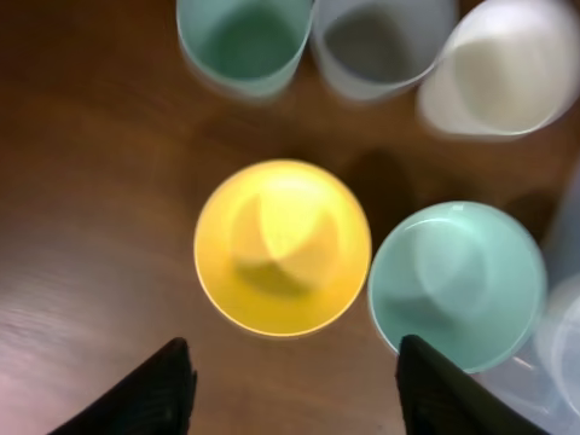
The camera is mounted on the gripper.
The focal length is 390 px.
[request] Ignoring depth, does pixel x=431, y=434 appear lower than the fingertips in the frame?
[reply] yes
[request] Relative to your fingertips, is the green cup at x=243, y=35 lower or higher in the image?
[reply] higher
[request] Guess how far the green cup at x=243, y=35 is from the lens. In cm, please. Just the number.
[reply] 28.0
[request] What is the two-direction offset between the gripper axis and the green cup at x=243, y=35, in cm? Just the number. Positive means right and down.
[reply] (-4.0, -6.7)
